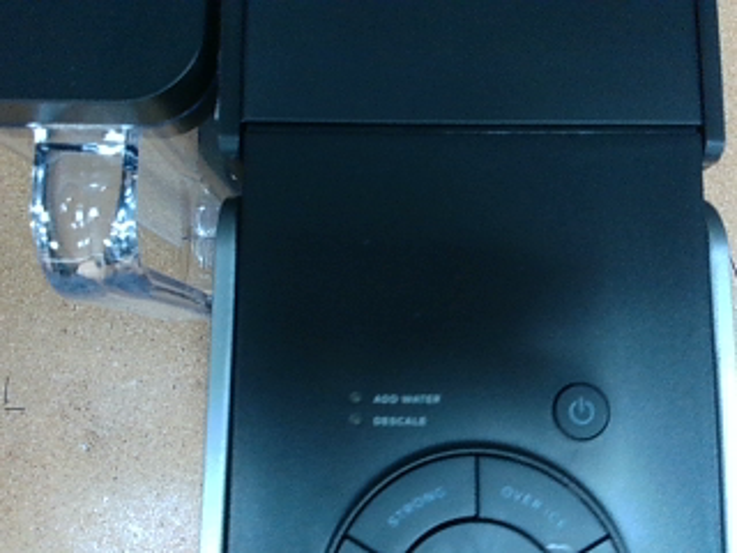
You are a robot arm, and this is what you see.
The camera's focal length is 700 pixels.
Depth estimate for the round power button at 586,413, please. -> 15.7 cm.
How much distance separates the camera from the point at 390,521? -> 15.3 cm.
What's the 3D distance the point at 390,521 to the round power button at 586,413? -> 4.9 cm.
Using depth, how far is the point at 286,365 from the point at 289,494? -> 2.8 cm.
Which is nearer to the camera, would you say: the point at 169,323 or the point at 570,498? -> The point at 570,498.
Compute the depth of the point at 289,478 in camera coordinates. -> 15.4 cm.
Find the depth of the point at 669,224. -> 16.4 cm.
